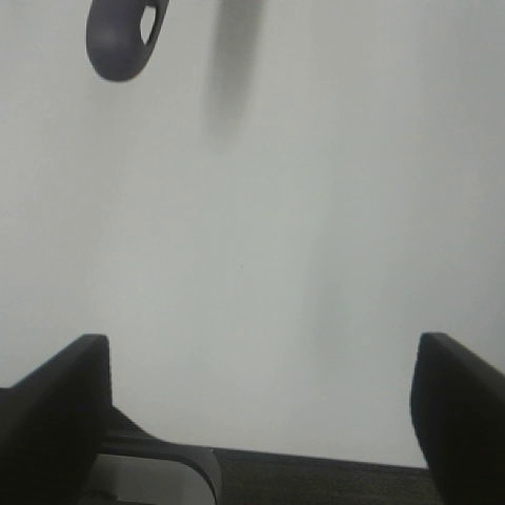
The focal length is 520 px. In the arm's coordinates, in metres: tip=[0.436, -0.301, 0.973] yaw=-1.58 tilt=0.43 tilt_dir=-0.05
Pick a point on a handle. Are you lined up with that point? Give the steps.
Handle: pixel (119, 53)
Where the gripper would land: (246, 302)
Offset right in the image ≈ -0.058 m
Offset up in the image ≈ 0.116 m
Image right, in the arm's axes = (cos(yaw), sin(yaw)) = (cos(-1.58), sin(-1.58)) = (-0.009, -1.000)
Image up, in the arm's axes = (-sin(yaw), cos(yaw)) = (1.000, -0.009)
Move = offset right × image right + offset up × image up = -0.058 × (-0.009, -1.000) + 0.116 × (1.000, -0.009) = (0.117, 0.057) m
Goal = tip + move = (0.436, -0.301) + (0.117, 0.057) = (0.553, -0.244) m
Distance to move = √(0.117² + 0.057²) = 0.130 m
Lined up (within 0.02 m)? 0.130 ≥ 0.02, so no
